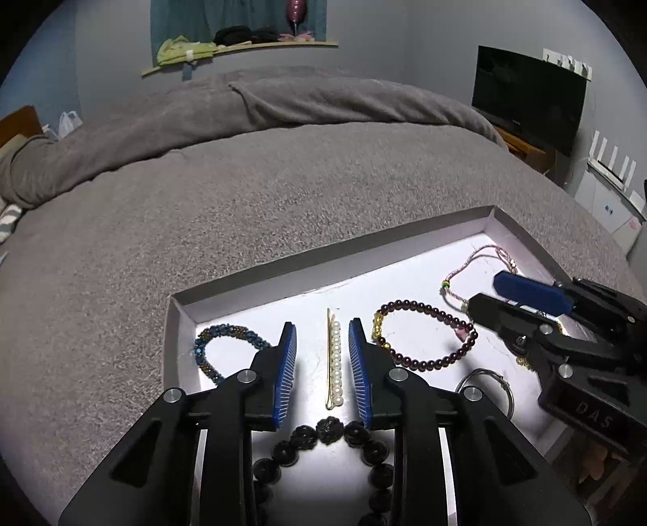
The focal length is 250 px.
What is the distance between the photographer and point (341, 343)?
154mm

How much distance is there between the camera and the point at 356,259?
18.1cm

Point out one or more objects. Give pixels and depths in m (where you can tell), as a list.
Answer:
- shallow white tray (182, 319): 0.143 m
- grey bed (242, 211): 0.263 m
- blue beaded bracelet (218, 347)
- pearl hair clip (335, 364): 0.144 m

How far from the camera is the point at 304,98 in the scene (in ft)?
1.602

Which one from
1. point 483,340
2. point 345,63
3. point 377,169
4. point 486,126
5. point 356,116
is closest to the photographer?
point 483,340

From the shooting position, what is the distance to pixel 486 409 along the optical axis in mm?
54

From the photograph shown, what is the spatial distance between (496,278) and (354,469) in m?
0.140

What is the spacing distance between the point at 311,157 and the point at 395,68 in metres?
2.268

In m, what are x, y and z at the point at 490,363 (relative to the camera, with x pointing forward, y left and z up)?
(0.133, -0.114, -0.067)

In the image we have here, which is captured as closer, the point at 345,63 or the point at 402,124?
the point at 402,124

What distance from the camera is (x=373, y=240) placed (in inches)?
6.98

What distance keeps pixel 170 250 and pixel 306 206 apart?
0.155 m

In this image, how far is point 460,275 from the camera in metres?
0.187

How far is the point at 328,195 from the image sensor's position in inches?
11.08

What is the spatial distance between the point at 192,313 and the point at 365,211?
194mm

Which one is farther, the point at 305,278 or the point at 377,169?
the point at 377,169

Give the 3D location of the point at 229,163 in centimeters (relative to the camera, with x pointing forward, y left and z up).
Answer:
(36.6, 15.6, 17.1)

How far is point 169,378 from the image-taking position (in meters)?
0.105
